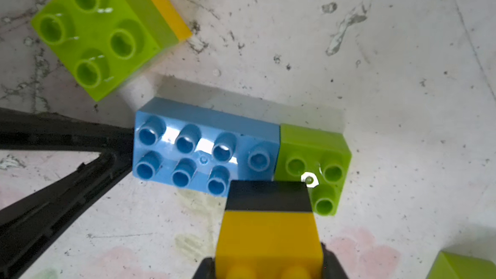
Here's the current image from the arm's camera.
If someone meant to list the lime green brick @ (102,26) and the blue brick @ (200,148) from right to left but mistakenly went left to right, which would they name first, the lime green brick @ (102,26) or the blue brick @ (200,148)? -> The lime green brick.
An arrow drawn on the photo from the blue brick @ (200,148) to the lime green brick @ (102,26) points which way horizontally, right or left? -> Left.
